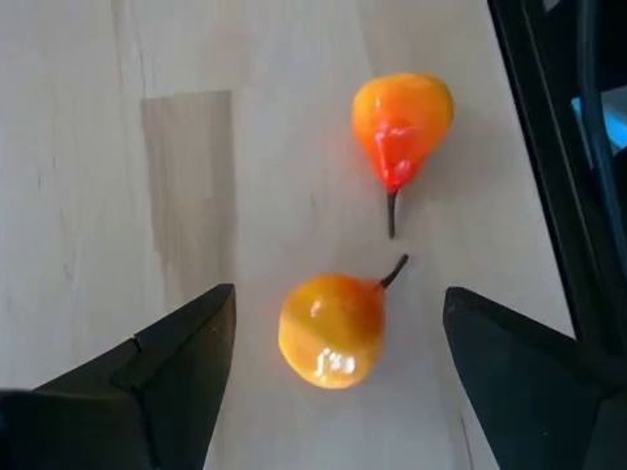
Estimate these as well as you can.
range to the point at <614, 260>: 15 centimeters
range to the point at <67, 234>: 13 centimeters
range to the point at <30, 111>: 14 centimeters
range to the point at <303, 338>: 11 centimeters
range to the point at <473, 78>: 16 centimeters
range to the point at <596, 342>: 14 centimeters
